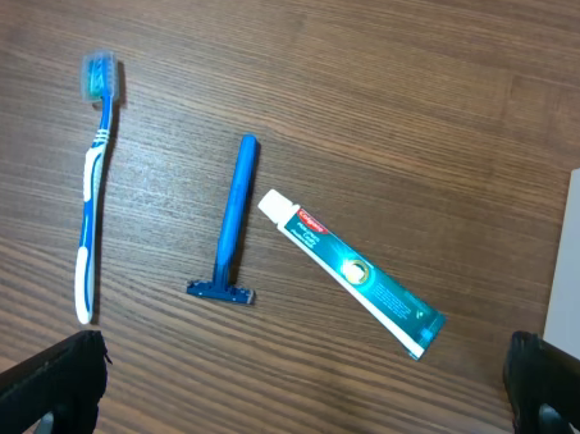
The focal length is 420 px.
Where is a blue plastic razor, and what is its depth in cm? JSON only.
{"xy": [218, 288], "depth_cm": 26.7}
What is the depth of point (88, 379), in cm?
8.8
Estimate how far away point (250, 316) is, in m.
0.275
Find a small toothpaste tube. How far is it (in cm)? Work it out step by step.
Position in the image: (411, 319)
Opposite edges: (274, 189), (432, 339)
Span in the image = √((432 − 274)² + (339 − 189)²) = 218 px
Real span ≈ 14.2 cm
Depth = focal length × real span ÷ span in the image = 420 × 14.2 ÷ 218 = 27.4 cm
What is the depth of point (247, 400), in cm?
26.6
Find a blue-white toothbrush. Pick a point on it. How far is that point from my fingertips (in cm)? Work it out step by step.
Where the fingertips would meet: at (303, 351), depth ≈ 9.5 cm
Blue-white toothbrush: at (97, 81), depth ≈ 29.1 cm
Forward = object depth − fingertip depth = 29.1 − 9.5 = 19.6 cm
Right of the fingertips ≈ -14.7 cm
Down from the fingertips ≈ -12.1 cm
Total distance = √(forward² + right² + down²) = √(19.6² + (-14.7)² + (-12.1)²) = 27.3 cm
